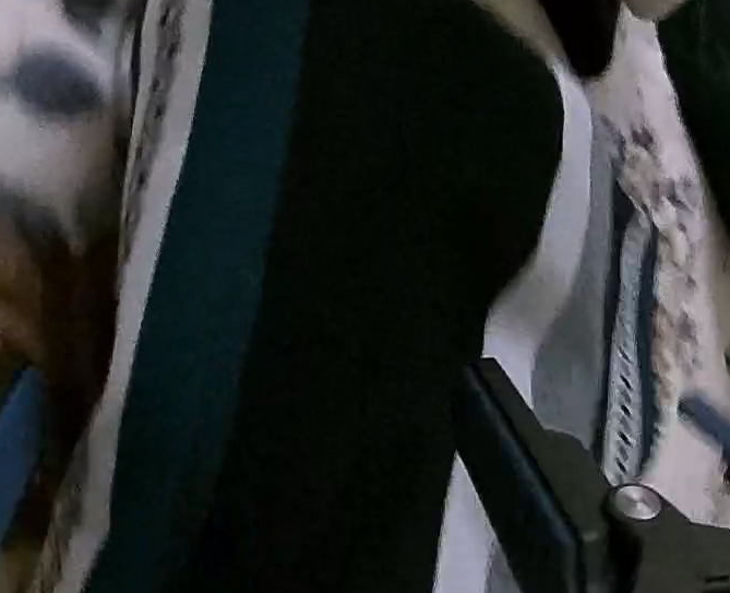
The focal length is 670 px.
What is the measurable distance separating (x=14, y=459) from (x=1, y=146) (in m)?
0.064

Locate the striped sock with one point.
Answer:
(304, 318)

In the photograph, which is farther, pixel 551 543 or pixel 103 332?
pixel 103 332

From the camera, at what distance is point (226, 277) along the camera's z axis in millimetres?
121

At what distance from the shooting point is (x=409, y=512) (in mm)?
145

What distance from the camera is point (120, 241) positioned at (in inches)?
5.05

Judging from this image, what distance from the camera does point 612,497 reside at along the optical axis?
86mm

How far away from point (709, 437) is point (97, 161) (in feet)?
1.321

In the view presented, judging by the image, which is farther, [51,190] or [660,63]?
[660,63]

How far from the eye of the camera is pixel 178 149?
121mm

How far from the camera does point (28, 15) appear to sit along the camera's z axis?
0.392 ft

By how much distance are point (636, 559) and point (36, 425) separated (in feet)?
0.313

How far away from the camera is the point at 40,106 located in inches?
4.86

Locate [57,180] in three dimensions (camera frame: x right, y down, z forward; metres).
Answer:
(-0.064, -0.023, 0.127)

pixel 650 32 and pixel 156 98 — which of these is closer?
pixel 156 98

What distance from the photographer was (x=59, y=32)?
12.6 cm

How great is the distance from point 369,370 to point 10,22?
10.5 cm

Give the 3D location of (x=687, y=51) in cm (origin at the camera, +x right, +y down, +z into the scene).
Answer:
(27.0, -18.1, 47.0)
